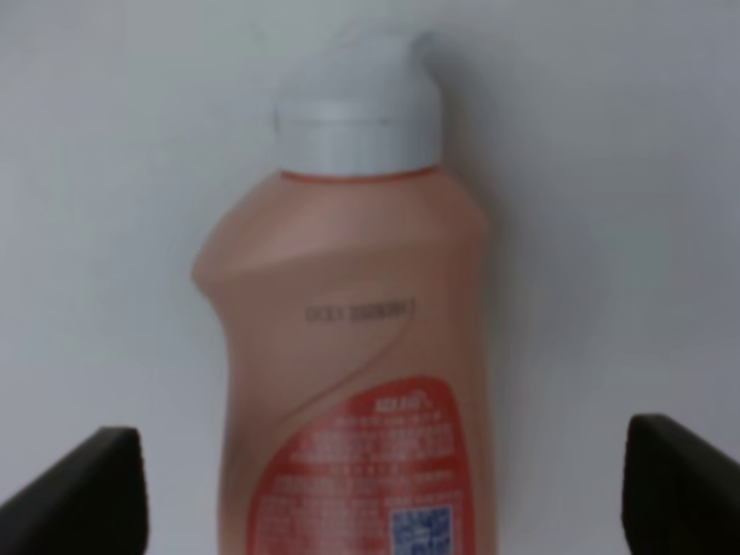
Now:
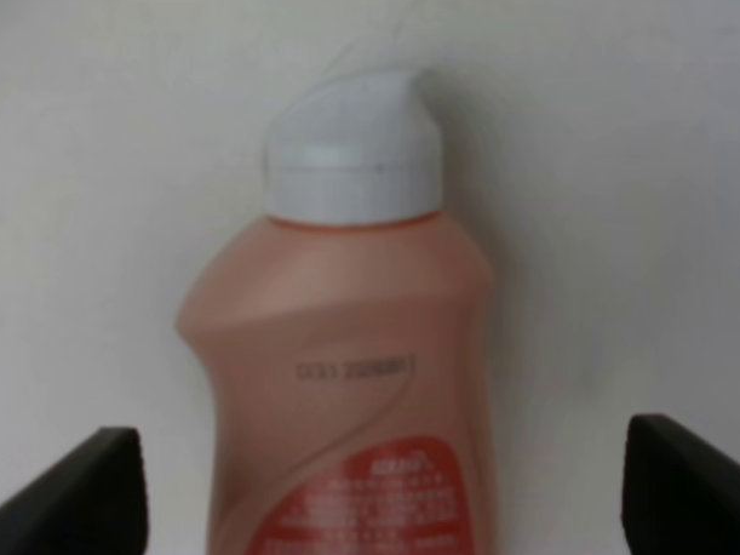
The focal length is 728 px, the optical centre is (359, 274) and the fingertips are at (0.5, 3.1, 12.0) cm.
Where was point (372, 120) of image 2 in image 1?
[374, 78]
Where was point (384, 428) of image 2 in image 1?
[387, 367]
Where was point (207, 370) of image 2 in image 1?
[220, 317]
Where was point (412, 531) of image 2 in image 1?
[412, 465]
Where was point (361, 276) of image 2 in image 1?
[365, 224]
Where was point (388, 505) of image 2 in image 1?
[390, 441]
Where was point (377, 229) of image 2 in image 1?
[380, 181]
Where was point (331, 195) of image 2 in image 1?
[337, 148]
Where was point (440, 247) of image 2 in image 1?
[439, 199]
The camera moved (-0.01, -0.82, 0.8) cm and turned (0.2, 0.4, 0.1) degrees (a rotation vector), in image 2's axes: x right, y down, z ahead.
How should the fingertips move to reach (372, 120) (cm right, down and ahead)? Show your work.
Same point in image 1: (374, 78)
Lens distortion: small
With the camera's turn undone = (374, 78) rotated by (-0.2, -0.4, -0.1) degrees = (369, 81)
Parallax in y = 81 - 120 = -39 px
Pixels from centre = 81 - 274 = -193 px
Depth = (focal length · move down - pixels from centre · move ahead) / parallax = (728 · (-0.82) - (-193) · 0.8) / (-39) = (-596.96 - (-154.4)) / (-39) = -442.56 / (-39) = 11.3 cm
Right of the camera = (x - centre x) · depth / focal length = (372 - 359) · 11.3 / 728 = 0.2 cm
Down from the camera = (y - centre y) · depth / focal length = (120 - 274) · 11.3 / 728 = -2.4 cm
From the fingertips = (right, down, depth) - fingertips = (0.2, -2.4, 11.3) - (0.5, 3.1, 12.0) = (-0.3, -5.5, -0.7) cm
Between the fingers? no
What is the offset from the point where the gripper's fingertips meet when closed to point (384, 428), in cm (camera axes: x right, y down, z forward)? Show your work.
Same point in image 1: (387, 367)
Lens distortion: small
With the camera's turn undone = (387, 367) rotated by (-0.2, -0.4, -0.1) degrees = (382, 370)
Parallax in y = 370 - 428 = -58 px
Pixels from centre = 370 - 274 = 96 px
Depth = (focal length · move down - pixels from centre · move ahead) / parallax = (728 · (-0.82) - 96 · 0.8) / (-58) = (-596.96 - 76.8) / (-58) = -673.76 / (-58) = 11.6 cm
Right of the camera = (x - centre x) · depth / focal length = (384 - 359) · 11.6 / 728 = 0.4 cm
Down from the camera = (y - centre y) · depth / focal length = (428 - 274) · 11.6 / 728 = 2.5 cm
From the fingertips = (right, down, depth) - fingertips = (0.4, 2.5, 11.6) - (0.5, 3.1, 12.0) = (-0.1, -0.6, -0.4) cm
Between the fingers? yes
